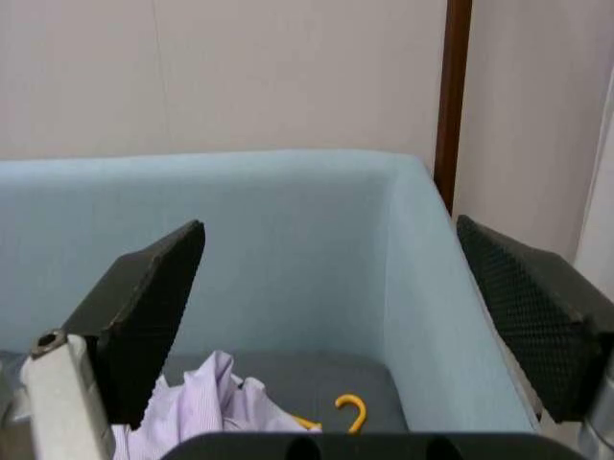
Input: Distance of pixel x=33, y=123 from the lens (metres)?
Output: About 0.847m.
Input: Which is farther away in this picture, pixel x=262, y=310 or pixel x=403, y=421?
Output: Pixel x=262, y=310.
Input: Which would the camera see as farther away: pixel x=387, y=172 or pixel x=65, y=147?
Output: Pixel x=65, y=147.
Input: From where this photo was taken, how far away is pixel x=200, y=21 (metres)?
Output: About 0.774m.
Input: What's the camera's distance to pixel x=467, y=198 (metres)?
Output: About 0.836m.
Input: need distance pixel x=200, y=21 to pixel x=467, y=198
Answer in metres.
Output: About 0.773m.
